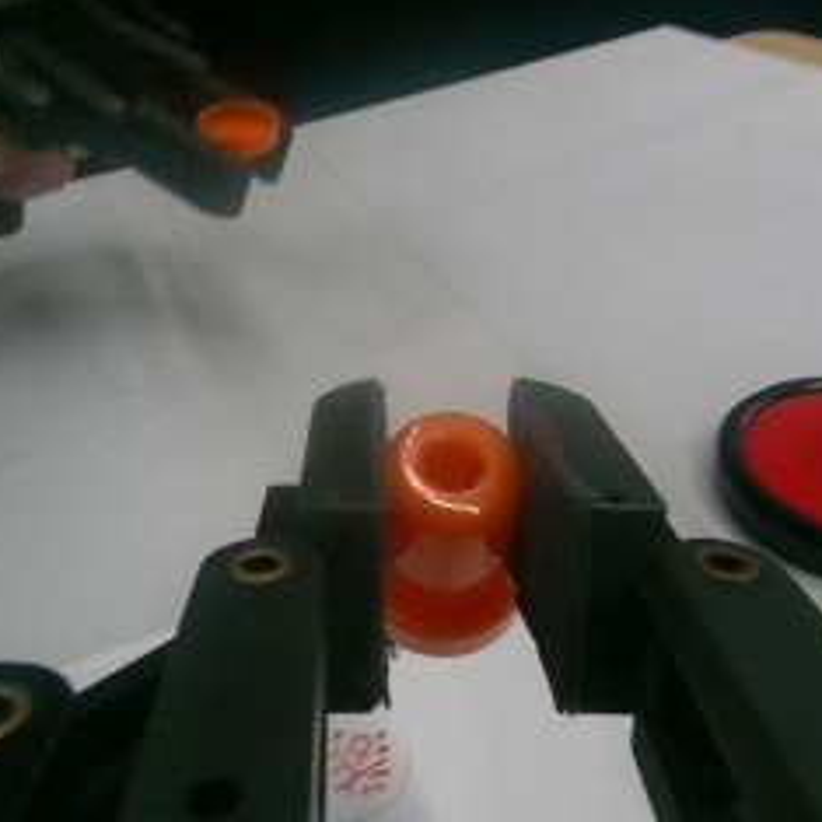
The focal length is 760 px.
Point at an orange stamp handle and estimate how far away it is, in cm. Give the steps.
Location: (452, 529)
Endpoints: (451, 656), (458, 415)
Apparent span = √((458 - 451)² + (656 - 415)²) = 241 px
True span ≈ 3.0 cm
Depth = focal length · true span / apparent span = 760 · 3.0 / 241 = 9.5 cm
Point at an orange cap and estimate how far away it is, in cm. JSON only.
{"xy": [239, 127], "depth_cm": 25.0}
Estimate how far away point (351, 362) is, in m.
0.28
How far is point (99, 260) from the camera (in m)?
0.37
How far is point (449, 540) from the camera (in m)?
0.09
